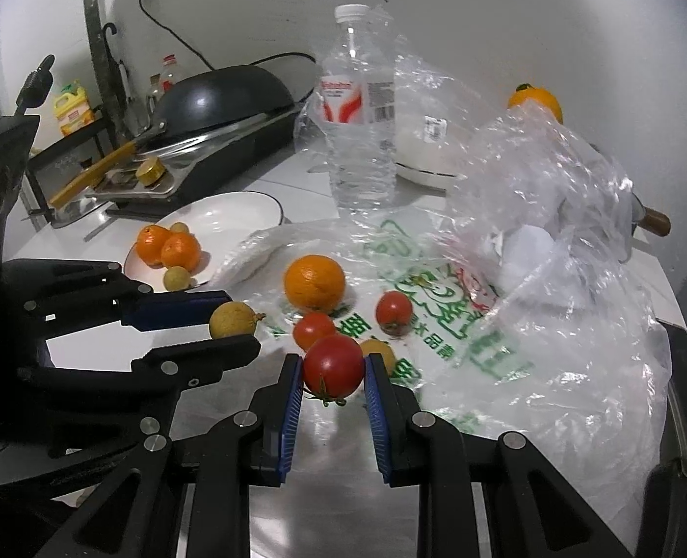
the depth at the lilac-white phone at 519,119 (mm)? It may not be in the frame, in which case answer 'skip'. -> skip
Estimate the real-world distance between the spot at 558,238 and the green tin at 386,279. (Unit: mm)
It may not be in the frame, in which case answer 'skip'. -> skip
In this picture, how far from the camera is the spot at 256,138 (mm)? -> 439 mm
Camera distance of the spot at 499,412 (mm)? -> 146 mm
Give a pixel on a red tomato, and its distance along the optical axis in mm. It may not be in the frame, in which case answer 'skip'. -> 333,367, 110 mm
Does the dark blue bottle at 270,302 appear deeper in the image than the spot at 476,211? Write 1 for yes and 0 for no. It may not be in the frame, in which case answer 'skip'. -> skip
